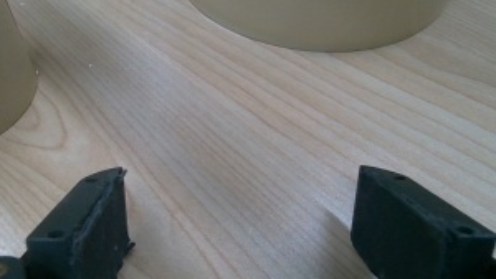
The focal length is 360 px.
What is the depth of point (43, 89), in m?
0.135
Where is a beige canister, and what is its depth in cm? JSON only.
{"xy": [316, 9], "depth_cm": 12.9}
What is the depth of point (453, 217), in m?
0.067
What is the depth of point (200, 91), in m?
0.135
